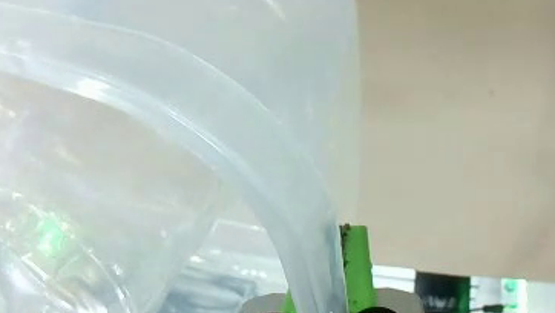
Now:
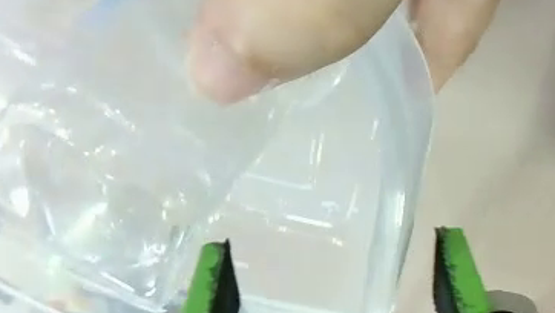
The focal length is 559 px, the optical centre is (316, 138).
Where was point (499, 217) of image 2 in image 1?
[544, 111]
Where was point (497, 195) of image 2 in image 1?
[541, 81]
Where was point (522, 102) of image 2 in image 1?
out of view
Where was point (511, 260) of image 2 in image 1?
out of view
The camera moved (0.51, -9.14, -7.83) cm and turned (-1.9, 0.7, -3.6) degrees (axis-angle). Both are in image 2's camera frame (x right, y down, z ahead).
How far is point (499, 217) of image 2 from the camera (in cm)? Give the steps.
In image 1: (544, 111)
Lens distortion: too large to triangulate
Estimated depth ~ 47.0 cm
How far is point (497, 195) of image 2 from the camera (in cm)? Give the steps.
In image 1: (541, 81)
Lens distortion: too large to triangulate
Estimated depth ~ 45.3 cm
